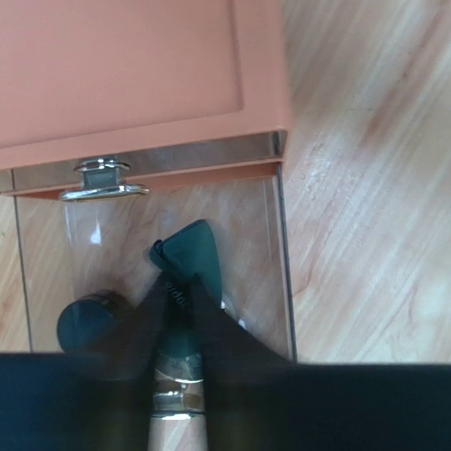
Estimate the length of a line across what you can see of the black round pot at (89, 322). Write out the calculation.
Physical size ≈ 4.9 cm
Opposite edges: (59, 343), (115, 295)
Size in pixels = sqrt((115 - 59)^2 + (343 - 295)^2) = 74 px
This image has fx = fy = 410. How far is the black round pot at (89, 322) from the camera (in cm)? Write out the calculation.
Distance from the camera = focal length * physical size / size in pixels = 410 * 4.9 / 74 = 27.1 cm
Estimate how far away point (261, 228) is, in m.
0.280
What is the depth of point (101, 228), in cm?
30.5
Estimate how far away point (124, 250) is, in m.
0.301
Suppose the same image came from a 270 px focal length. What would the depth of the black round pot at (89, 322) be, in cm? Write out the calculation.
Distance from the camera = focal length * physical size / size in pixels = 270 * 4.9 / 74 = 17.9 cm
